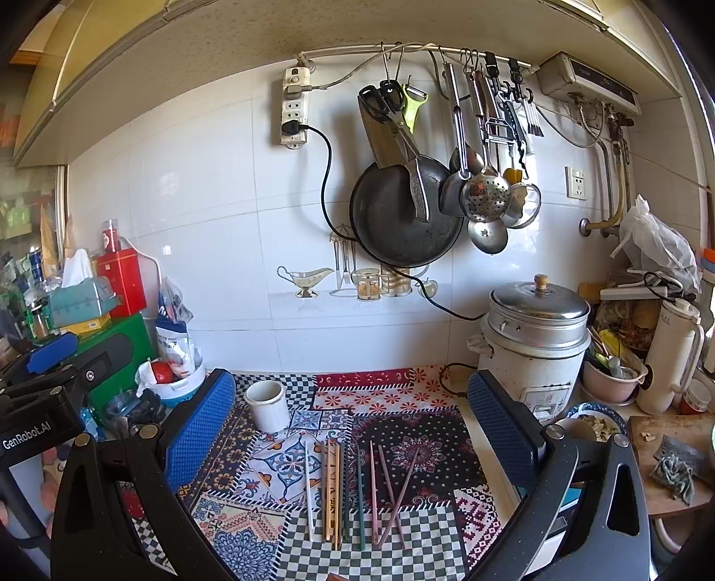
Of the rice cooker seen at [536, 339] and point [233, 95], the camera is farther from point [233, 95].
Of point [314, 357] and the pan seen at [402, 214], the more distant from the viewpoint is point [314, 357].
From where the picture was taken, point [243, 286] is about 652 millimetres away.
The camera is separated from point [444, 281] by 620 millimetres.
distance from the pan seen at [402, 214] to the rice cooker seen at [536, 339] is roughly 343 millimetres
Point [178, 439] has a depth from the camera of 64 millimetres.
In this image, the depth of point [325, 254] is roughly 619 millimetres.
The photo places point [336, 199] at a depth of 581 millimetres.
